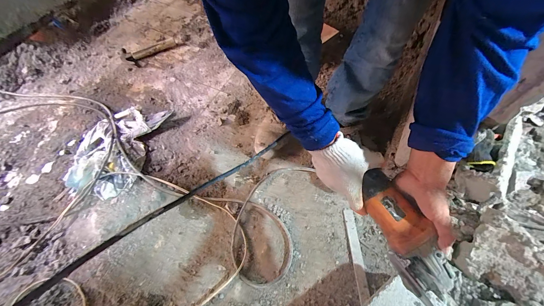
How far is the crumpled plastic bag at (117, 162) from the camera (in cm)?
79.5
